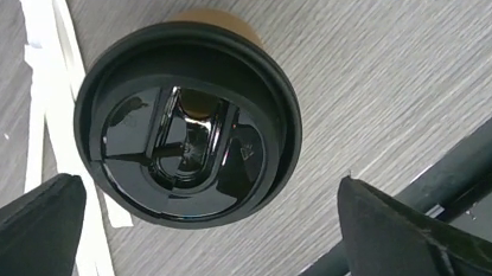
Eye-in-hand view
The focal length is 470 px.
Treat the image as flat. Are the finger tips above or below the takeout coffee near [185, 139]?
Below.
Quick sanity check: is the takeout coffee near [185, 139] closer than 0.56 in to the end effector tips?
No.
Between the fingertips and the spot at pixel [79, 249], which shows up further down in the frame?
The spot at pixel [79, 249].
